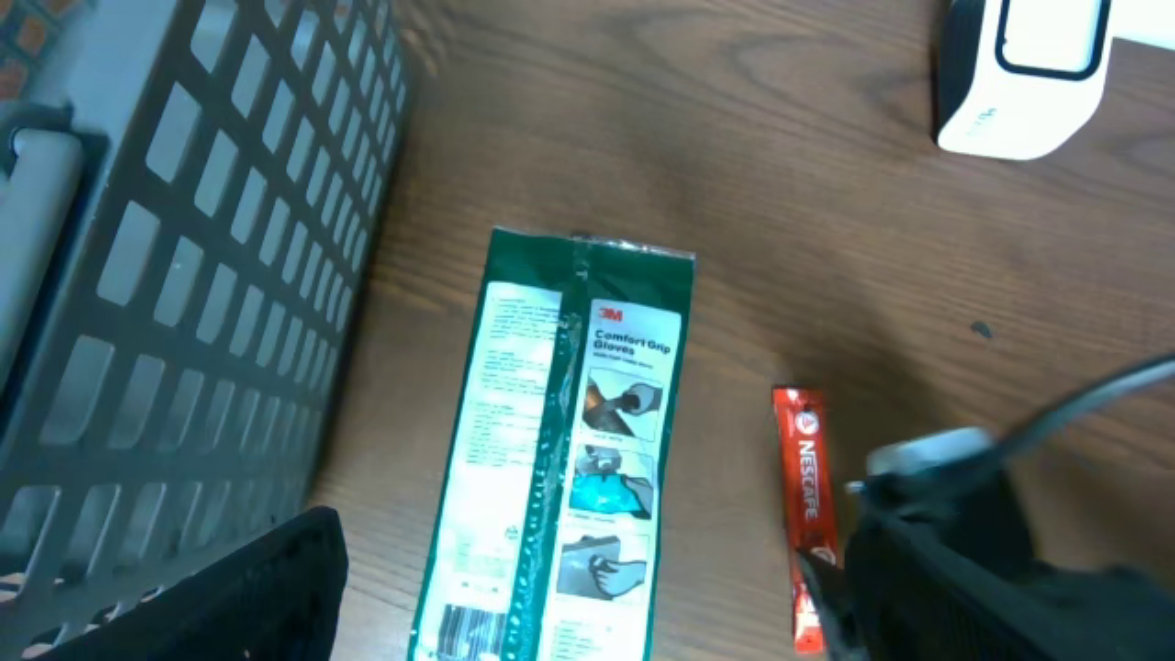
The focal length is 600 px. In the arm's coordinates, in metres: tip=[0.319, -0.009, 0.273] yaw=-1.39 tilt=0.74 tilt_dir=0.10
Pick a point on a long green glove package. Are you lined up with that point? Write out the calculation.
Long green glove package: pixel (540, 575)
Where the gripper would land if lowered straight down: (553, 510)
Error right in the image: about -0.006 m
Error up in the image: about -0.035 m
Image right, in the arm's axes = (cos(yaw), sin(yaw)) = (cos(-1.39), sin(-1.39)) = (0.180, -0.984)
Image up, in the arm's axes = (-sin(yaw), cos(yaw)) = (0.984, 0.180)
Move = error right * image right + error up * image up = -0.006 * (0.180, -0.984) + (-0.035) * (0.984, 0.180) = (-0.036, 0.000) m
New position = tip + move = (0.319, -0.009) + (-0.036, 0.000) = (0.283, -0.009) m
Length of the move = sqrt((-0.036)^2 + 0.000^2) = 0.036 m
Lined up (within 0.02 m)? 0.036 >= 0.02, so no
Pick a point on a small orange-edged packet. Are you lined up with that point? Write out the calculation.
Small orange-edged packet: pixel (810, 511)
Where the gripper would land if lowered straight down: (553, 510)
Error right in the image: about 0.158 m
Error up in the image: about 0.001 m
Image right, in the arm's axes = (cos(yaw), sin(yaw)) = (cos(-1.39), sin(-1.39)) = (0.180, -0.984)
Image up, in the arm's axes = (-sin(yaw), cos(yaw)) = (0.984, 0.180)
Move = error right * image right + error up * image up = 0.158 * (0.180, -0.984) + 0.001 * (0.984, 0.180) = (0.029, -0.155) m
New position = tip + move = (0.319, -0.009) + (0.029, -0.155) = (0.348, -0.164) m
Length of the move = sqrt(0.029^2 + (-0.155)^2) = 0.158 m
Lined up (within 0.02 m)? 0.158 >= 0.02, so no
